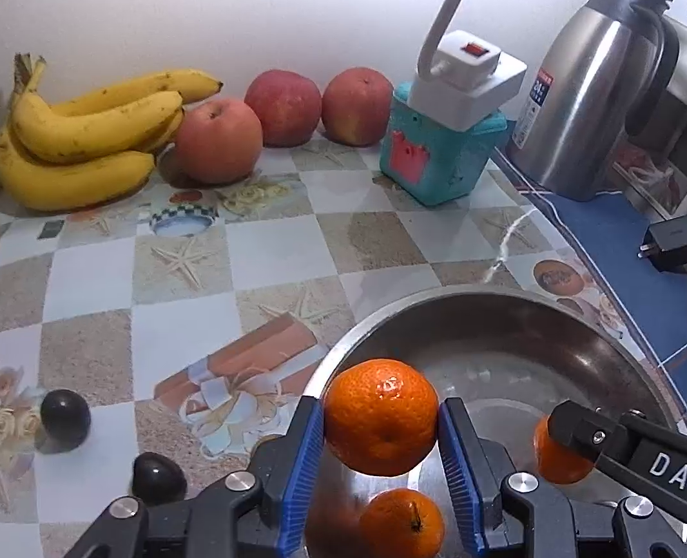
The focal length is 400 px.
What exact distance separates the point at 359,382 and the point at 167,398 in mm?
123

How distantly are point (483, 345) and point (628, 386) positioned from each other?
0.10m

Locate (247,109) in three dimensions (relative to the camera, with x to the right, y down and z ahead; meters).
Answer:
(-0.078, -0.134, 0.287)

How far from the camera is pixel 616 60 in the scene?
0.934 ft

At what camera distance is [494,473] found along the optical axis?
8.0 centimetres

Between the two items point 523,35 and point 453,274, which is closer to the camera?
point 453,274

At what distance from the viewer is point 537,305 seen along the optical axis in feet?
0.74

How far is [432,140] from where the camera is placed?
284 mm

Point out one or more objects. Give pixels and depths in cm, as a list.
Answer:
- bowl [613,357]: 20.8 cm

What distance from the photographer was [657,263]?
0.33 metres

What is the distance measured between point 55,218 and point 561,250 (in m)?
0.44

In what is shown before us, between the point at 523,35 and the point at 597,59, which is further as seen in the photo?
the point at 523,35

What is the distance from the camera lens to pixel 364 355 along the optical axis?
19.2cm

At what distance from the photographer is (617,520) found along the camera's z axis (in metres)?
0.06

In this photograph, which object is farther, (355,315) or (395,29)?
(395,29)

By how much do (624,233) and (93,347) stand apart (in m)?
0.51

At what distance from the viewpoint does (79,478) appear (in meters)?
0.15

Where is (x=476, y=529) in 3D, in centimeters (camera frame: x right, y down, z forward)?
(2.7, 5.2, 6.6)
